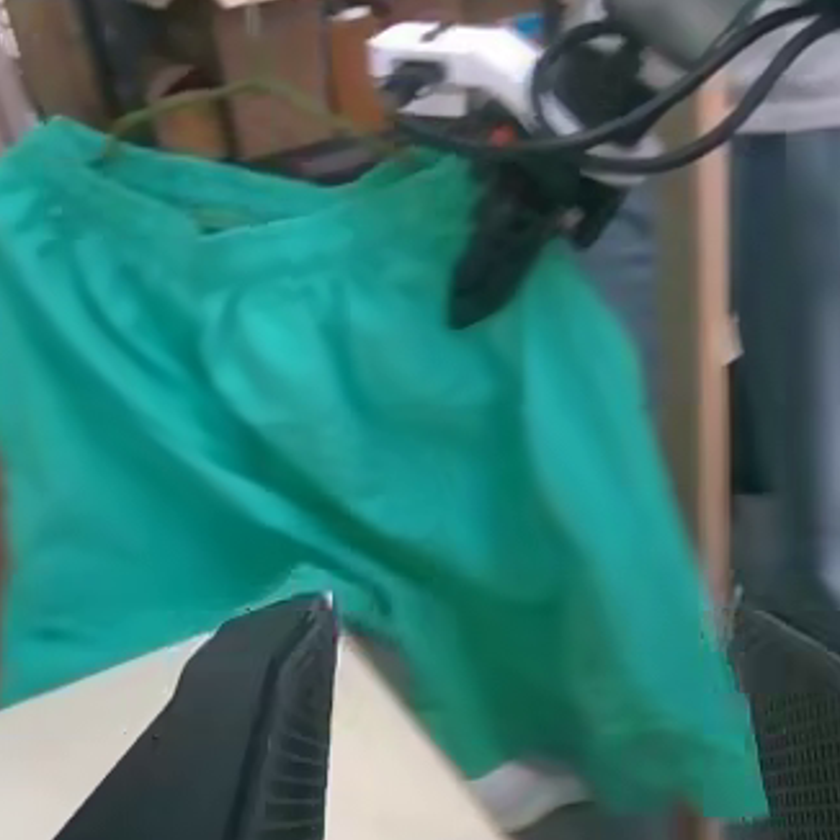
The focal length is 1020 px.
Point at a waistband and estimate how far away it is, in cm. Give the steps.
Location: (155, 199)
Endpoints: (219, 275), (230, 165)
Apparent span = sqrt((230 - 219)**2 + (275 - 165)**2) = 111 px
Real span ~ 5.6 cm
Distance from the camera = focal length * real span / apparent span = 1020 * 5.6 / 111 = 51.5 cm
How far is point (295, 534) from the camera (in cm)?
54.2
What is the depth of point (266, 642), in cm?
8.7
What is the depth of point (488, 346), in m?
0.494
